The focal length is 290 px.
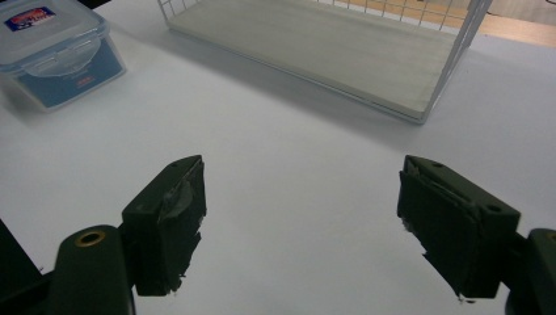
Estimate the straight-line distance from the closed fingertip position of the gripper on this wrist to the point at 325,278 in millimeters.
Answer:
126

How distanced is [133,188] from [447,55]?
0.36 meters

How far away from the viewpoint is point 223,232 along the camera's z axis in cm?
23.3

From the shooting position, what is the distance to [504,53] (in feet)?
1.10

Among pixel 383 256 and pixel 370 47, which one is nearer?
pixel 383 256

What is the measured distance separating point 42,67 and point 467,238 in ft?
1.31

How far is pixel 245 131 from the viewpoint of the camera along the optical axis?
29.9cm

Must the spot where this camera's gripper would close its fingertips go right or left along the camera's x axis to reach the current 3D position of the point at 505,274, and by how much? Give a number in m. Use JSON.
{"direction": "right", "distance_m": 0.045}

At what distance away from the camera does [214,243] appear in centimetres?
22.8

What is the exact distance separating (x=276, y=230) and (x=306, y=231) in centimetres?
2.4

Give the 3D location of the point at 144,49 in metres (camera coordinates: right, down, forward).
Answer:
(-0.193, -0.157, 0.413)

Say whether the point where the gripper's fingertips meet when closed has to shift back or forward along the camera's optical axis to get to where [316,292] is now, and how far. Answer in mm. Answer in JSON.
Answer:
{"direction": "forward", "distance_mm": 88}

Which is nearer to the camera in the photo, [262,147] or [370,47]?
[262,147]

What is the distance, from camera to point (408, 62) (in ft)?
1.05

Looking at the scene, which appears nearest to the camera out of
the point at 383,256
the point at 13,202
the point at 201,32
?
the point at 383,256

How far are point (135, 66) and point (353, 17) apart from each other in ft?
1.00

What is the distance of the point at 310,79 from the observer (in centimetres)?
33.3

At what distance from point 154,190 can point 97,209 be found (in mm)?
226

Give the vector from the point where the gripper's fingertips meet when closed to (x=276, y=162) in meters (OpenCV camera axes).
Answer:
(-0.010, -0.002, 0.159)

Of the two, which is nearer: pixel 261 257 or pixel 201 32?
pixel 261 257

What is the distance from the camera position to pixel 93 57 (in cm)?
33.7

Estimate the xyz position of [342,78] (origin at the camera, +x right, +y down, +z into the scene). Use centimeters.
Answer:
(7.3, -8.8, 31.6)

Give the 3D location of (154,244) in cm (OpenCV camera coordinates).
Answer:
(-2.9, 2.1, 6.7)

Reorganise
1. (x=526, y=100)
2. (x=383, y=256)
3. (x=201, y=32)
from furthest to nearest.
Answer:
1. (x=201, y=32)
2. (x=526, y=100)
3. (x=383, y=256)

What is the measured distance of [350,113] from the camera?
0.30 meters

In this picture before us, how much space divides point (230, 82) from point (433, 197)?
1.011 feet

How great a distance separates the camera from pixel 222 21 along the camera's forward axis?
420 millimetres
